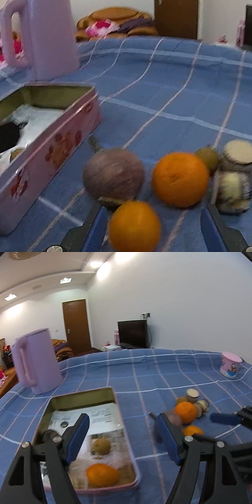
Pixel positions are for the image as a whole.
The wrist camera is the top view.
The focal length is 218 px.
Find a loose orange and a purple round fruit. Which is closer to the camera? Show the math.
Loose orange: pixel (134, 229), depth ~ 13.1 cm
Purple round fruit: pixel (114, 173), depth ~ 15.2 cm
Compare the depths: 13.1 < 15.2
Closer: loose orange
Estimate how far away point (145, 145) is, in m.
0.241
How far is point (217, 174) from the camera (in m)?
0.167
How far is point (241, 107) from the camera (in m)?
0.309
